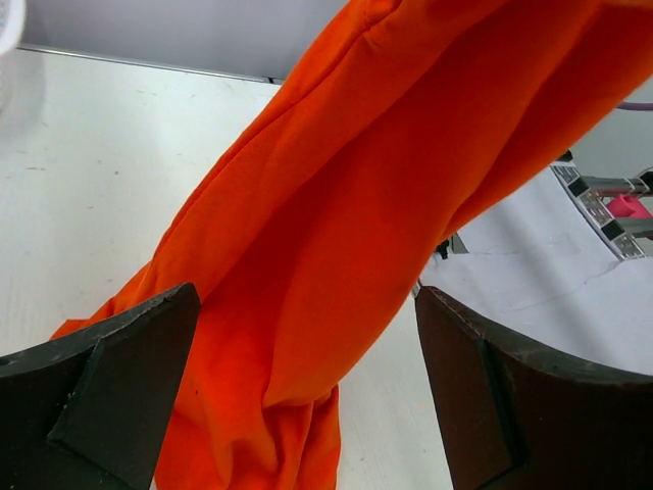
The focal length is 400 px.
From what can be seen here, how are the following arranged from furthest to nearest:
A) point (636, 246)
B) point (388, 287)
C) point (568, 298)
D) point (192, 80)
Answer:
point (636, 246)
point (568, 298)
point (192, 80)
point (388, 287)

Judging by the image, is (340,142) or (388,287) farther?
(388,287)

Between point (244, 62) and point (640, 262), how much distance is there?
0.802 m

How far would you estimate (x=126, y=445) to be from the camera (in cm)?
9.8

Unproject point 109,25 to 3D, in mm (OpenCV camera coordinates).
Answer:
(-278, -297, 527)

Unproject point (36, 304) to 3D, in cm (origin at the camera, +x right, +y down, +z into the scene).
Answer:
(-22.3, 4.4, 31.3)

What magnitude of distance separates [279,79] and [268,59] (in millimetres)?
37

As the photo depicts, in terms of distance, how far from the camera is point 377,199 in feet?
0.500

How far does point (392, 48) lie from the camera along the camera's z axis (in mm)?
112

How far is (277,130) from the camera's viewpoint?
0.136m

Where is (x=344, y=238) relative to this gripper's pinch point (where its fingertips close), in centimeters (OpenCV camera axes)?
(1.6, -2.1, 1.4)

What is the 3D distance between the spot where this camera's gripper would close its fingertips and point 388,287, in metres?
0.038

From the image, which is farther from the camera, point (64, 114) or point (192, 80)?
point (192, 80)

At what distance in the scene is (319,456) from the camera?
0.962 feet

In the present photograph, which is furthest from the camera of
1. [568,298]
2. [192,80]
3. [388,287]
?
[568,298]

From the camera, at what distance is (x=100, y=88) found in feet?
1.546

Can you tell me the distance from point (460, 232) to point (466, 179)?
1.547 feet

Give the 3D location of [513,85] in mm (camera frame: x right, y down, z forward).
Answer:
(59, -49, 120)

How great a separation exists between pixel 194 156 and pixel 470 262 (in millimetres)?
382

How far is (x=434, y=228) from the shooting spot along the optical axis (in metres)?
0.151

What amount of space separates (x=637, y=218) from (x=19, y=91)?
1.078 meters

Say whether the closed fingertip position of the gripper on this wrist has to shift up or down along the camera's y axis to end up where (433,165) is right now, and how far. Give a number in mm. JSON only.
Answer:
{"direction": "up", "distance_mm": 46}

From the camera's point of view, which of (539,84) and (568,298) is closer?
(539,84)

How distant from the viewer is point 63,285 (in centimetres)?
32.9

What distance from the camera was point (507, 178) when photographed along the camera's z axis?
140mm

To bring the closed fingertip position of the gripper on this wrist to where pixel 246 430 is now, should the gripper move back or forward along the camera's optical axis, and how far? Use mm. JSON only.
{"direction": "forward", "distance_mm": 73}

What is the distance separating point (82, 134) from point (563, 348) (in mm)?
637
